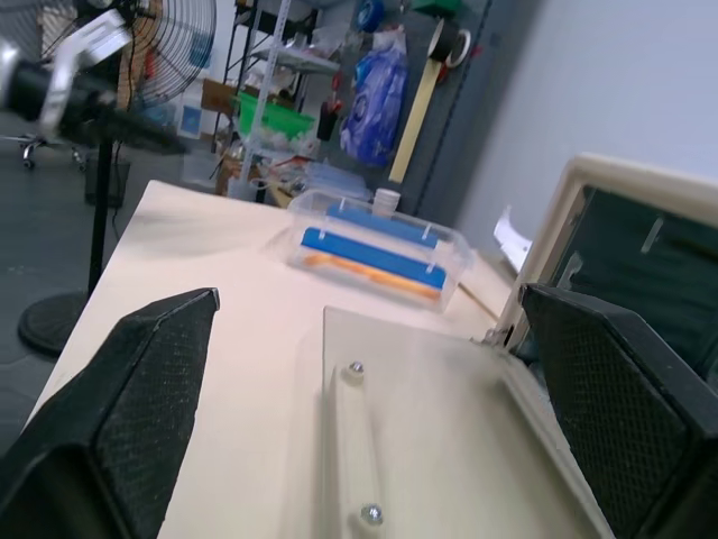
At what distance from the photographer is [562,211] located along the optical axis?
0.318 m

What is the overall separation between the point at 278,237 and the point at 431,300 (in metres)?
0.208

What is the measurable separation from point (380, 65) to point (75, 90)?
1059mm

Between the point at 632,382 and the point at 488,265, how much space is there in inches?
26.46

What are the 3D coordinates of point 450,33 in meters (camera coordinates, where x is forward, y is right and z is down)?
(1.085, 0.235, -0.573)

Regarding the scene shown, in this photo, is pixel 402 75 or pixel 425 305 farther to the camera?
pixel 402 75

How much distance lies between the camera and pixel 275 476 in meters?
0.218

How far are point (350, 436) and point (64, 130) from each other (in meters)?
0.348

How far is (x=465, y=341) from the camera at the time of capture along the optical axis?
16.64 inches

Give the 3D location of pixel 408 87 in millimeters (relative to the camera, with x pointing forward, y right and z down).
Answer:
(1257, 155, -510)

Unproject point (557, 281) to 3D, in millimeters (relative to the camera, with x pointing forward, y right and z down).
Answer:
(327, 149, 10)

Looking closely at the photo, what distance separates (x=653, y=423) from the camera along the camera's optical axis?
0.201 ft

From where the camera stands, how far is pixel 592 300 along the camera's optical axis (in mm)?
82

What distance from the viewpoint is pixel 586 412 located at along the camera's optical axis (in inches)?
3.01

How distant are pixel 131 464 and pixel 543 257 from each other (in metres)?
0.316

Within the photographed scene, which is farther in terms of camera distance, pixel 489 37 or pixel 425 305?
pixel 489 37

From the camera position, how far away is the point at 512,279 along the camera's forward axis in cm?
68.0

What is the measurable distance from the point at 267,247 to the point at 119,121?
195 mm

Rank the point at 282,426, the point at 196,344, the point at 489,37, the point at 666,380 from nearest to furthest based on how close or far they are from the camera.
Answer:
1. the point at 666,380
2. the point at 196,344
3. the point at 282,426
4. the point at 489,37

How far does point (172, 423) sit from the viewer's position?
0.247 feet

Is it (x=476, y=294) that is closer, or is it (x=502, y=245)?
(x=476, y=294)

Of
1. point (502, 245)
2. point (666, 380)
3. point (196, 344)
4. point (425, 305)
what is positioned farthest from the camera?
point (502, 245)

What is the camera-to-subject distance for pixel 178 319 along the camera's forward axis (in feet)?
0.261
